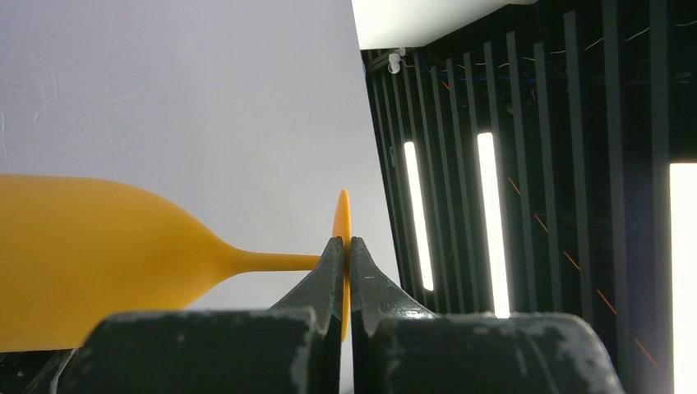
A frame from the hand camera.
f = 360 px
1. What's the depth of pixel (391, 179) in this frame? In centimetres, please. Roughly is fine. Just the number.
297
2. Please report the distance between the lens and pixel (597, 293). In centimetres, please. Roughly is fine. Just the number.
158
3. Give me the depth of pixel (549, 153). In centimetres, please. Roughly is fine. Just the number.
163
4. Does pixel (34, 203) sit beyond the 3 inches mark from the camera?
yep
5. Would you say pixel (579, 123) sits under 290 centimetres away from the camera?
yep
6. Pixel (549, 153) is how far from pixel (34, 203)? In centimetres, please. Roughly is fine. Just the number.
183
